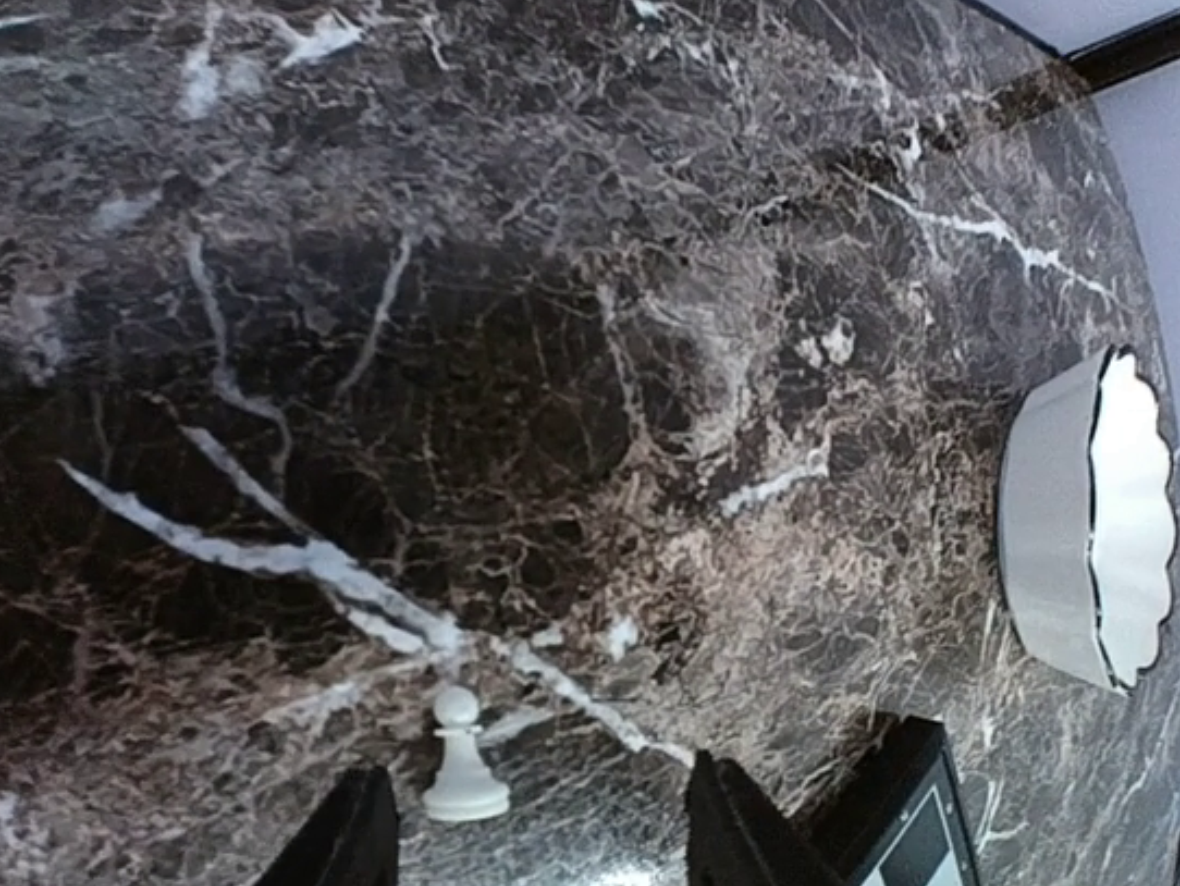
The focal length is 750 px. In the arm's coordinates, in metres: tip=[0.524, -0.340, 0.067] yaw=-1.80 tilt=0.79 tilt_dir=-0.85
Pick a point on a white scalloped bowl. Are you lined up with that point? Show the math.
White scalloped bowl: at (1089, 530)
Going straight down, the gripper lands at: (423, 733)
Error right in the picture ≈ 0.206 m
Error up in the picture ≈ 0.030 m
Picture right, in the arm's axes = (cos(yaw), sin(yaw)) = (cos(-1.80), sin(-1.80)) = (-0.227, -0.974)
Picture up, in the arm's axes = (-sin(yaw), cos(yaw)) = (0.974, -0.227)
Move = error right × picture right + error up × picture up = 0.206 × (-0.227, -0.974) + 0.030 × (0.974, -0.227) = (-0.018, -0.207) m
Target = tip + move = (0.524, -0.340) + (-0.018, -0.207) = (0.506, -0.547) m
Length of the move = √((-0.018)² + (-0.207)²) = 0.208 m
Lined up (within 0.02 m)? 0.208 ≥ 0.02, so no
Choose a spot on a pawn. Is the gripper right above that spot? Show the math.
Pawn: at (464, 793)
Going straight down, the gripper lands at: (423, 733)
Error right in the picture ≈ 0.006 m
Error up in the picture ≈ -0.012 m
Picture right, in the arm's axes = (cos(yaw), sin(yaw)) = (cos(-1.80), sin(-1.80)) = (-0.227, -0.974)
Picture up, in the arm's axes = (-sin(yaw), cos(yaw)) = (0.974, -0.227)
Move = error right × picture right + error up × picture up = 0.006 × (-0.227, -0.974) + (-0.012) × (0.974, -0.227) = (-0.013, -0.003) m
Target = tip + move = (0.524, -0.340) + (-0.013, -0.003) = (0.511, -0.343) m
Length of the move = √((-0.013)² + (-0.003)²) = 0.013 m
Lined up (within 0.02 m)? 0.013 < 0.02, so yes
